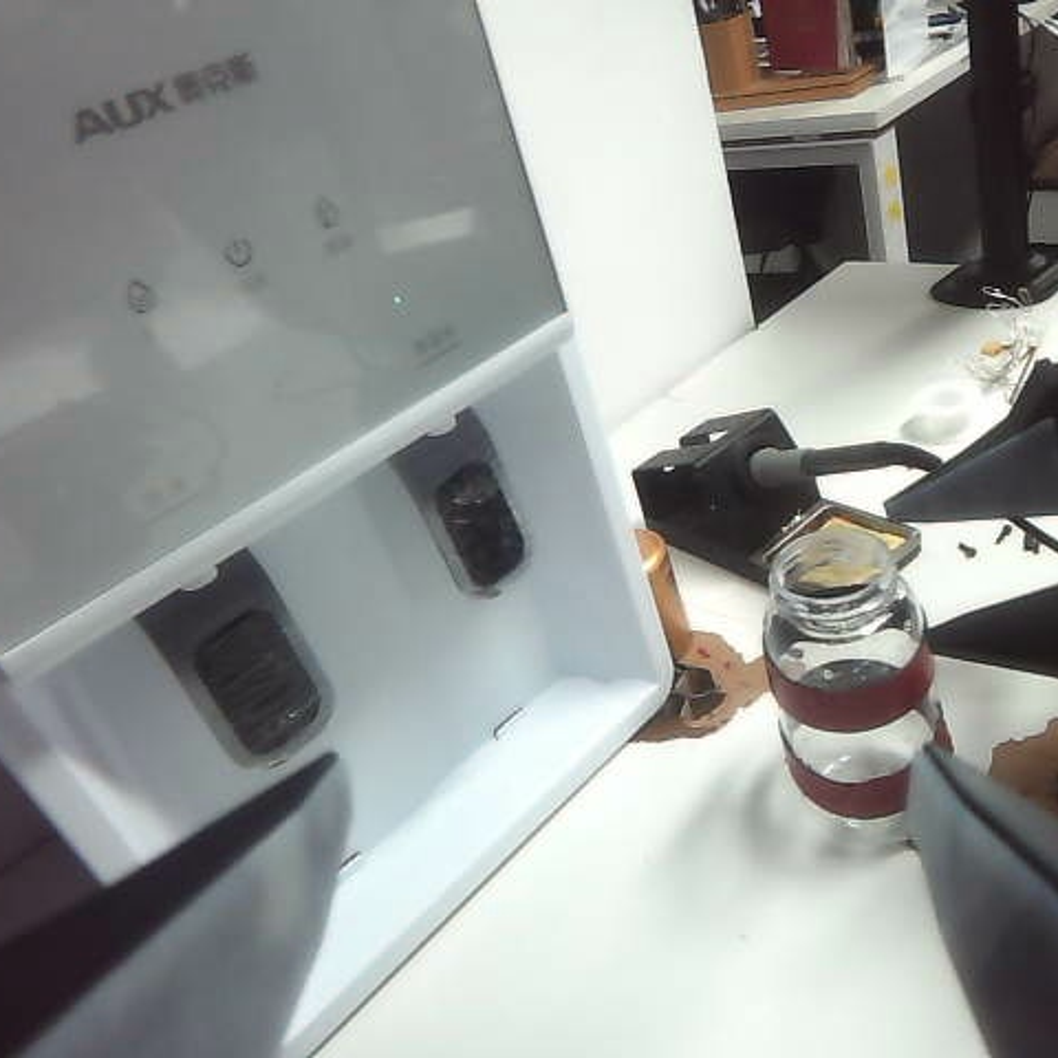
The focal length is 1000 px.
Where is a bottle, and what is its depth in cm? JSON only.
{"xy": [847, 651], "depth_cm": 36.0}
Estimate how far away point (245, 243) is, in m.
0.30
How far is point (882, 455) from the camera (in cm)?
47.2
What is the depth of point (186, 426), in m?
0.30
